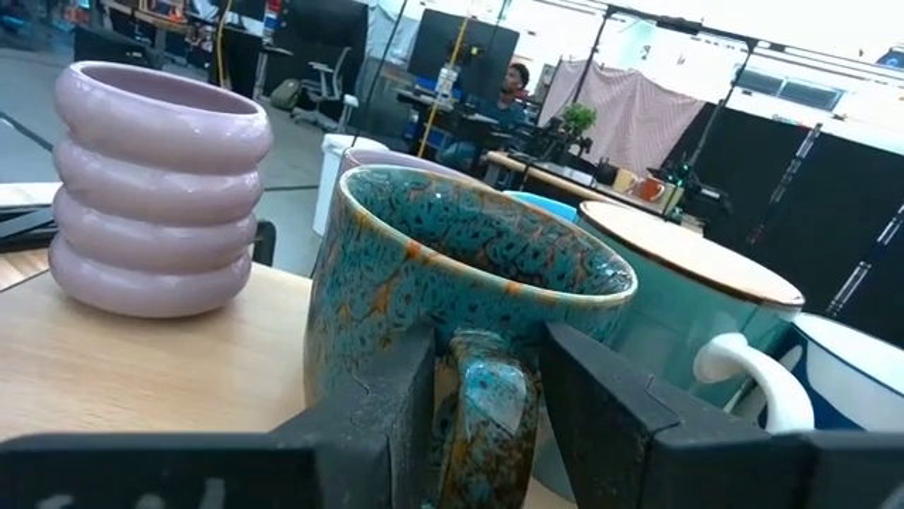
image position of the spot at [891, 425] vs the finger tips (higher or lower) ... lower
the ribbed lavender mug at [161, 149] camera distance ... 19.2 cm
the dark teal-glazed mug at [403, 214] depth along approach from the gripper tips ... 7.1 cm
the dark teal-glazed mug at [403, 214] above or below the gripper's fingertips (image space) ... above
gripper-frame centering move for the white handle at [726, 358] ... right: 8.6 cm; down: 3.3 cm
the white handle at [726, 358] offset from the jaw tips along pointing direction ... 4.0 cm
